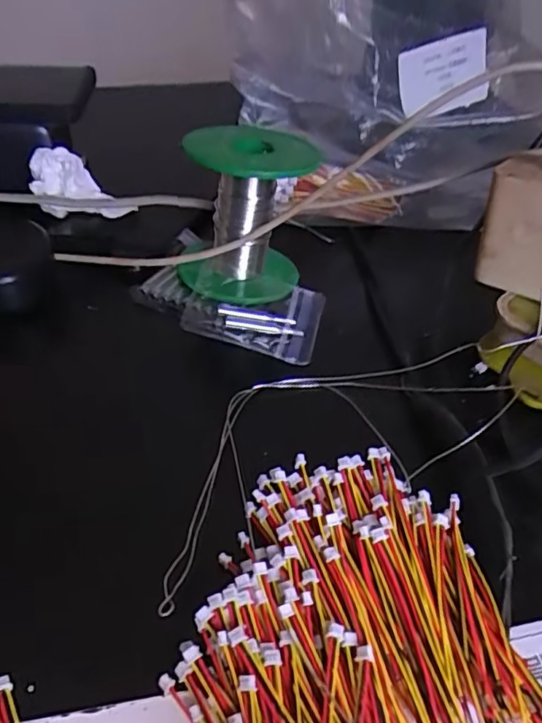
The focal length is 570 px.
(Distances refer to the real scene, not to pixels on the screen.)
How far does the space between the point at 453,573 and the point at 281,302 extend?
164 mm

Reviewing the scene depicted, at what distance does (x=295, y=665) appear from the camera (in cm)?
17.7

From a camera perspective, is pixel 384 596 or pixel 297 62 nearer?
pixel 384 596

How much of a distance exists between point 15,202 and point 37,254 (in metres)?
0.054

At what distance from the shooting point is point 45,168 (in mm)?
342

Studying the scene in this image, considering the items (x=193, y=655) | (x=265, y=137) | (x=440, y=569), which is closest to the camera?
(x=193, y=655)

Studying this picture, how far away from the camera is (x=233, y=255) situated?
0.312 meters

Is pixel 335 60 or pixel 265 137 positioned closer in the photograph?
pixel 265 137

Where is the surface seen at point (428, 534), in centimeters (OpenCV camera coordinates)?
(5.9, 6.5, 21.6)

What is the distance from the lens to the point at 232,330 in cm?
29.9

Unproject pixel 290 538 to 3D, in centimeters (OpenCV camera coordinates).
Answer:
(0.7, 6.6, 21.0)

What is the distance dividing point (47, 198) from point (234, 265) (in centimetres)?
12.4

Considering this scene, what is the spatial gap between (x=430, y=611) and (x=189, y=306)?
191mm

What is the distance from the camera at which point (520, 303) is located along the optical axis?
288 millimetres

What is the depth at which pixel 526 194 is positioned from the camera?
270 mm

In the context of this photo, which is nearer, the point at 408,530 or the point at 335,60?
the point at 408,530

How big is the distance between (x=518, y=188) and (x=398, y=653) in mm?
205

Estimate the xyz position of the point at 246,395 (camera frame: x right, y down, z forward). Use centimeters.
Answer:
(-1.2, 1.6, 27.2)

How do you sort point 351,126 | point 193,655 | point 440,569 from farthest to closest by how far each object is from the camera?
point 351,126
point 440,569
point 193,655

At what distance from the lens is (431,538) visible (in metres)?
0.215

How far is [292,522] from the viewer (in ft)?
0.699

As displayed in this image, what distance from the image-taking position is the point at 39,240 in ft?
1.043

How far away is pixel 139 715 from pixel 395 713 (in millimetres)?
81
